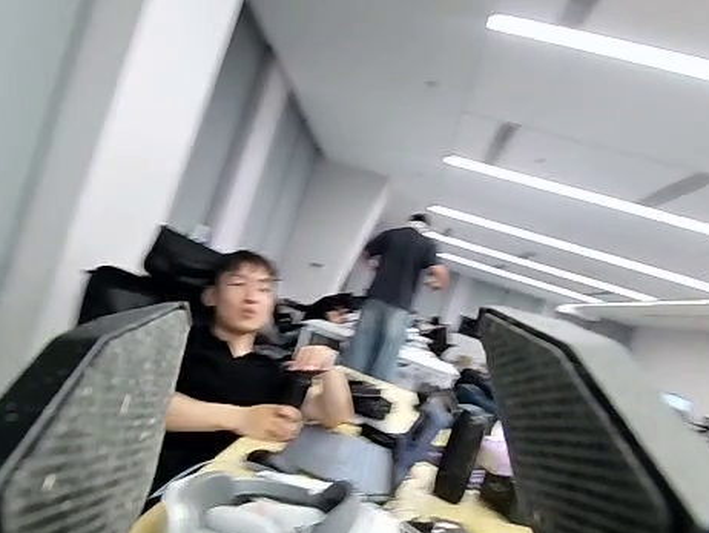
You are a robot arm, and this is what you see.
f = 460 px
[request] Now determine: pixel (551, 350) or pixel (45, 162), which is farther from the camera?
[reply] pixel (45, 162)
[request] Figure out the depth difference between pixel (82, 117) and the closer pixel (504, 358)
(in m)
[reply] about 1.18 m
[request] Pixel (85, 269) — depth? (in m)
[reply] about 1.34 m
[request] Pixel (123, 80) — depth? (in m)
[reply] about 1.28 m
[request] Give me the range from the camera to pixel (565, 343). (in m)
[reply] about 0.07 m
